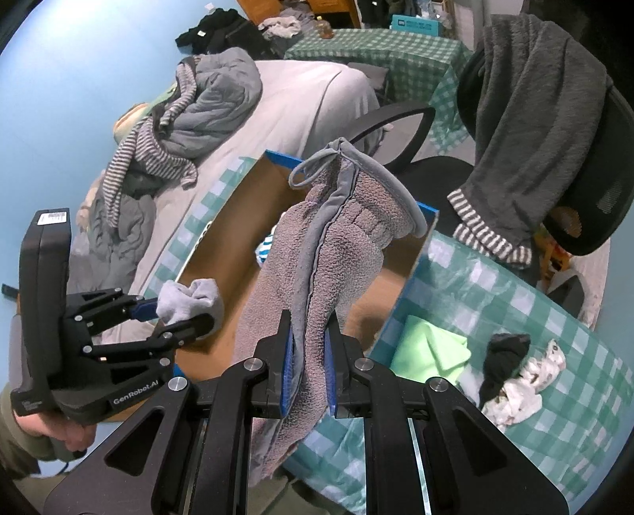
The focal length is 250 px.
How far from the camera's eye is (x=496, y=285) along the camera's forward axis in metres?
0.25

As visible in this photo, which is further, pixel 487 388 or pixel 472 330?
pixel 472 330

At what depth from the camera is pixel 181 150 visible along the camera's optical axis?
862 mm

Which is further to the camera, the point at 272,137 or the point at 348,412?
the point at 272,137

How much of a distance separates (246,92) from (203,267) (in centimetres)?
96.0

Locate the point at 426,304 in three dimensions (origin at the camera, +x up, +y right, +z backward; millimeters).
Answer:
(-58, 135, -279)

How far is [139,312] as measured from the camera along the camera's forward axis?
0.16 meters

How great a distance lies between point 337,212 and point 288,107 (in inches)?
37.78

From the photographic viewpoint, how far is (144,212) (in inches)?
35.77

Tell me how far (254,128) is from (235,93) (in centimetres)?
18.9

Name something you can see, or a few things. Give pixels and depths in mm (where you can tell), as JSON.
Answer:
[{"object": "green cloth", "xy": [431, 349], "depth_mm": 251}, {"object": "checked table", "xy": [516, 301]}, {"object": "cardboard box", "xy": [378, 308], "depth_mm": 295}, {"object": "brown towel", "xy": [329, 253], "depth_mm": 120}, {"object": "grey sock", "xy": [190, 303], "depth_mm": 167}]

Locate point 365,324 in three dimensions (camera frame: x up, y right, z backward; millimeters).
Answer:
(-83, 60, -293)

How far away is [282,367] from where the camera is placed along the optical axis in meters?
0.08

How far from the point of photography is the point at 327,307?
115 mm

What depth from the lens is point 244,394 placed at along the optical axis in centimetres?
6.4

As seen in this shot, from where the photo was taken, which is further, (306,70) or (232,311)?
(306,70)

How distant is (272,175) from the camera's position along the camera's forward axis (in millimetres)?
325

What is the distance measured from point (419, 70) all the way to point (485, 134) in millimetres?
943
